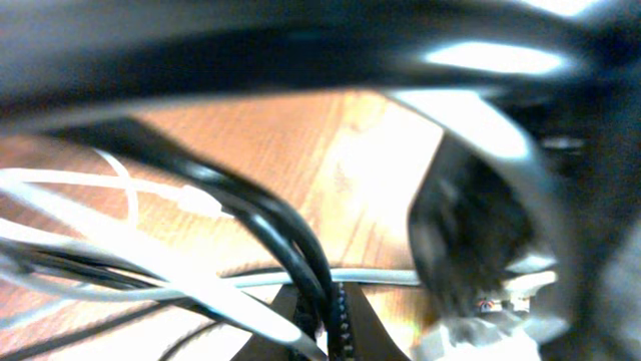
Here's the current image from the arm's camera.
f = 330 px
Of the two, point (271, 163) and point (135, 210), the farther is point (271, 163).
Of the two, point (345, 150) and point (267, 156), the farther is point (345, 150).
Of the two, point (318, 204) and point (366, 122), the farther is point (366, 122).
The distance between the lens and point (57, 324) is 6.6in.
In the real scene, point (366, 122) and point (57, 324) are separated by 13.3in, point to point.
